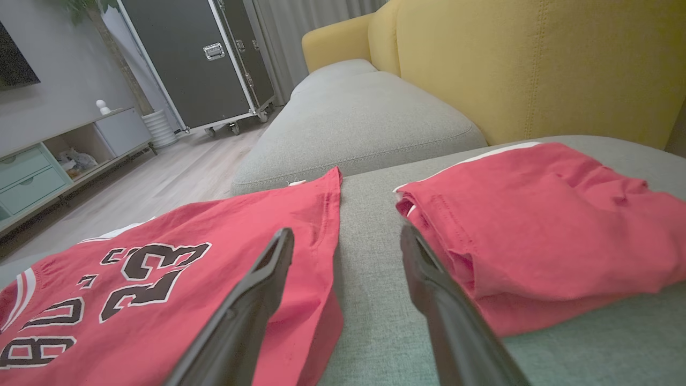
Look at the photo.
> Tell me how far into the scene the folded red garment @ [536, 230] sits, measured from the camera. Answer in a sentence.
The camera is 14.8 centimeters from the folded red garment @ [536, 230].
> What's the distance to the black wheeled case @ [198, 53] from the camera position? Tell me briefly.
Depth: 211.9 centimeters.
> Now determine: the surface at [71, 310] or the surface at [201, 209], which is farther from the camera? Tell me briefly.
the surface at [201, 209]
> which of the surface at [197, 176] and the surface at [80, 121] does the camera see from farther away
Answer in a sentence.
The surface at [80, 121] is further.
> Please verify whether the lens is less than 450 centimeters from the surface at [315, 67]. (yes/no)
Yes
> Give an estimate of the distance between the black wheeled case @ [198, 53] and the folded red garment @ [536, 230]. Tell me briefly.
Roughly 270.6 centimeters.
